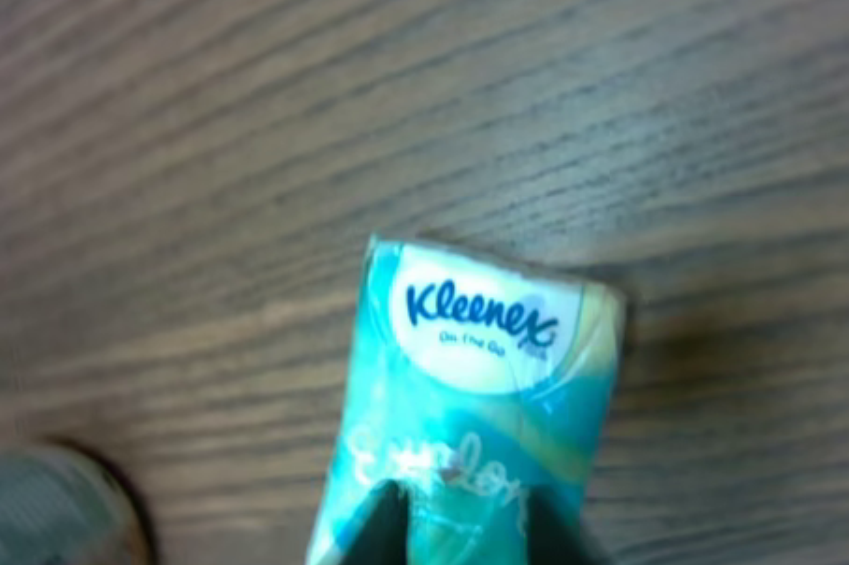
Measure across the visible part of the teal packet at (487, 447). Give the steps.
Real span ≈ 4.9 cm
Endpoints: (343, 419), (589, 468)
Span in pixels = √((589 - 343)² + (468 - 419)²) = 251 px
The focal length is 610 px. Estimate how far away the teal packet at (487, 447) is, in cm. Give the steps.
Depth = focal length · real span / span in pixels = 610 · 4.9 / 251 = 11.9 cm
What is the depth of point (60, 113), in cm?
16.4
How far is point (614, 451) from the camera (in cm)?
13.6
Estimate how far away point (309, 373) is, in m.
0.151
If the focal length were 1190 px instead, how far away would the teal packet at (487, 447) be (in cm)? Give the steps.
Depth = focal length · real span / span in pixels = 1190 · 4.9 / 251 = 23.2 cm
